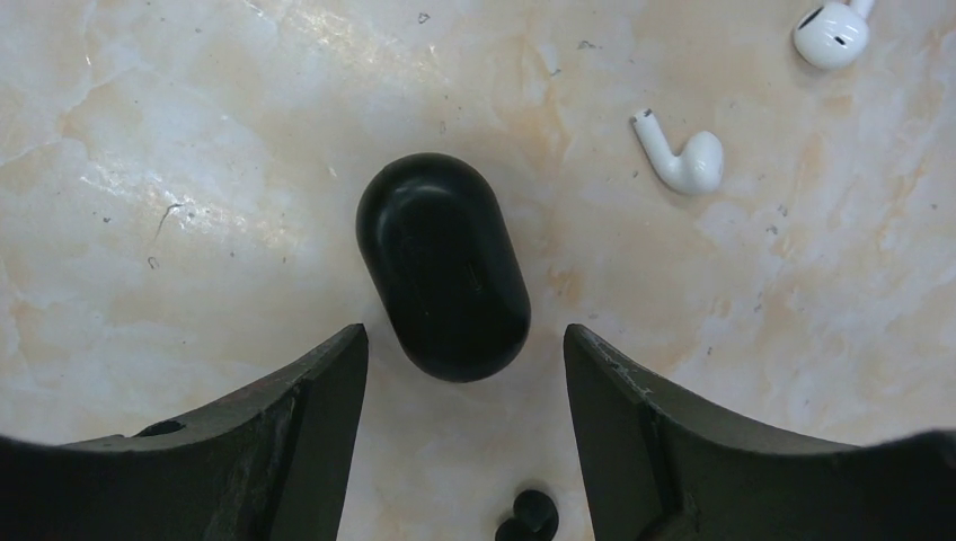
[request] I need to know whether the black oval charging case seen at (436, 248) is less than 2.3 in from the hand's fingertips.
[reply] Yep.
